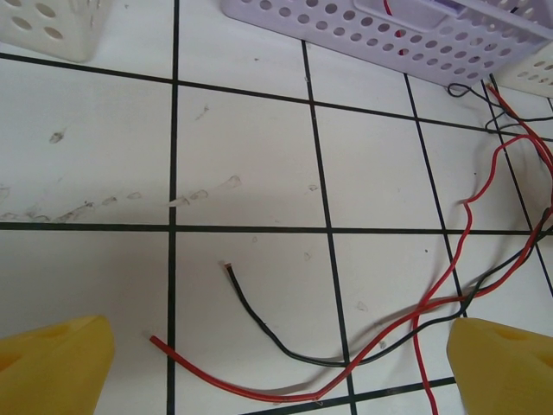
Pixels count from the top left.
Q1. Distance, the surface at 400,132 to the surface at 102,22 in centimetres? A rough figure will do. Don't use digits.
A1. twenty-three centimetres

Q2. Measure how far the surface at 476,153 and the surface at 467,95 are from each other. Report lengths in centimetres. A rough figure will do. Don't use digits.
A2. six centimetres

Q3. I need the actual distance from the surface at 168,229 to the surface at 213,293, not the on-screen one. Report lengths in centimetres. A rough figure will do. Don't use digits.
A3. four centimetres

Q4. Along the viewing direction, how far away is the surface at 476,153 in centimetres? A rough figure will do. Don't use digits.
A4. thirty centimetres

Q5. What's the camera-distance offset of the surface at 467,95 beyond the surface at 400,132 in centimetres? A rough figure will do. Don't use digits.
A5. five centimetres

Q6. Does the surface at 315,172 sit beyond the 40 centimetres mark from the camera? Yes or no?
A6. no

